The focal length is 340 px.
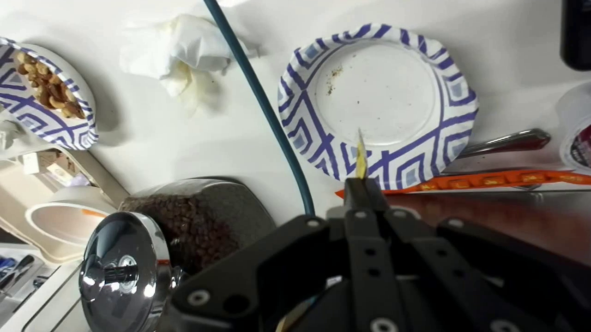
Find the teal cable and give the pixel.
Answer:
(273, 117)

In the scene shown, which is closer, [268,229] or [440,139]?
[440,139]

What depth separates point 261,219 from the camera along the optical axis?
0.436 meters

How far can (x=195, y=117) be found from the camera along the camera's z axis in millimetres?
380

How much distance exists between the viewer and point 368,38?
227 millimetres

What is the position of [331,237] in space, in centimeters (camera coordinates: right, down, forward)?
(1.2, 2.6, 12.3)

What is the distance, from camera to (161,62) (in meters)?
0.296

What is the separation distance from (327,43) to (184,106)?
18.0 cm

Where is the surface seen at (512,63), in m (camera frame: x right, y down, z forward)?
(0.150, -0.073, 0.237)

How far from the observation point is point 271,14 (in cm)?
26.9

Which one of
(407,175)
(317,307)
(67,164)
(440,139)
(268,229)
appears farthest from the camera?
(67,164)

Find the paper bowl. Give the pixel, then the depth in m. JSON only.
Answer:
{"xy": [382, 96], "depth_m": 0.285}

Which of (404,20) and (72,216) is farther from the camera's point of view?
(72,216)

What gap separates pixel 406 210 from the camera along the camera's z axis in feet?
0.433

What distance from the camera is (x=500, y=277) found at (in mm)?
107

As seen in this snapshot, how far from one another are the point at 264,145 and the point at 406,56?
17.7cm

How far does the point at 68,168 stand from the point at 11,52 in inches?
7.02

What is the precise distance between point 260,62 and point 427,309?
262 millimetres

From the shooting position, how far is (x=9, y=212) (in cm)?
59.2
